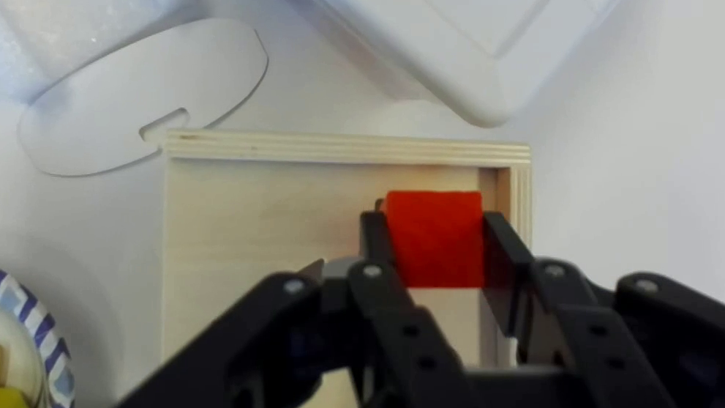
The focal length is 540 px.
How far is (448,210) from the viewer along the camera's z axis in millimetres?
166

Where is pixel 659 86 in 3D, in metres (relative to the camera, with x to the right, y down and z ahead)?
(0.214, -0.086, 0.399)

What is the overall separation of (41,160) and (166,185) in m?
0.157

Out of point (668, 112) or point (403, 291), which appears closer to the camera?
point (403, 291)

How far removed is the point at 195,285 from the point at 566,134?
288 millimetres

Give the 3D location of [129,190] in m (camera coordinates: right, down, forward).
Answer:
(-0.136, -0.008, 0.306)

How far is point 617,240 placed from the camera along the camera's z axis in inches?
15.47

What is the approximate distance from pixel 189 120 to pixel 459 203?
0.205 metres

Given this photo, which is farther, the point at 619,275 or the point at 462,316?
the point at 619,275

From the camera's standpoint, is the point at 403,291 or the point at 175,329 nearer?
the point at 403,291

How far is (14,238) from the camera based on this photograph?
0.953 feet

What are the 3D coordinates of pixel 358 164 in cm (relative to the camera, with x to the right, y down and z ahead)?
(-0.2, -1.5, 20.3)

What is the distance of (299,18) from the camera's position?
33.0cm

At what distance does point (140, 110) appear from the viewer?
306 millimetres

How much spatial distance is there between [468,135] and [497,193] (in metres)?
0.148

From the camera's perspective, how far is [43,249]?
0.295 m

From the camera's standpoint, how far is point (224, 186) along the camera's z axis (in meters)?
0.190

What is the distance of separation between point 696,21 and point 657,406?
0.416m

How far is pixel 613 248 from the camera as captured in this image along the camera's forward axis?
392mm

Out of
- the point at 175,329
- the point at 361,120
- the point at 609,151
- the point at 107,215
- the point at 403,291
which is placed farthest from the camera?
the point at 609,151

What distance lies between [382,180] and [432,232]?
4.6cm

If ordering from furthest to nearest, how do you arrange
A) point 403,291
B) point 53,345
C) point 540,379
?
point 53,345 > point 403,291 > point 540,379

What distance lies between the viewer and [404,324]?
0.101 metres
